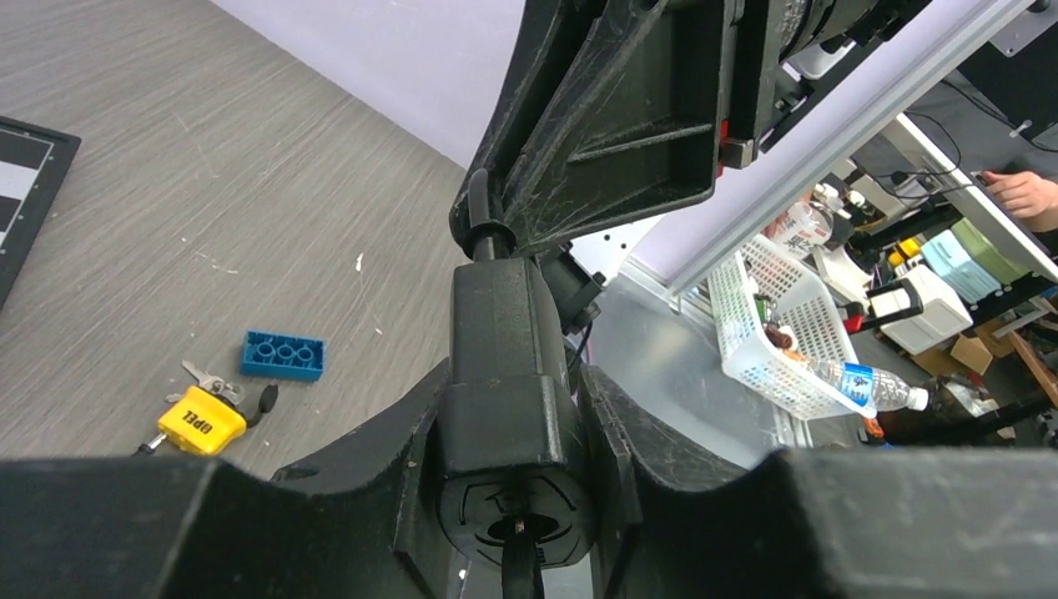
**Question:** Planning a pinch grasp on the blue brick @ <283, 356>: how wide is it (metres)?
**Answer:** About 0.038 m, judging by the image.

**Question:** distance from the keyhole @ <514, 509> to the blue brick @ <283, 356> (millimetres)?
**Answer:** I'd say 416 mm.

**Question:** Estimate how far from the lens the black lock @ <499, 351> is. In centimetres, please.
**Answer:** 10.1 cm, roughly.

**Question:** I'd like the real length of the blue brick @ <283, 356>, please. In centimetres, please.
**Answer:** It comes to about 6.7 cm.

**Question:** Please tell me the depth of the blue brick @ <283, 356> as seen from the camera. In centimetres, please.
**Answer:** 45.4 cm.

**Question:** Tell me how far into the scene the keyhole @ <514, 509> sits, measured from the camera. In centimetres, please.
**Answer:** 9.2 cm.

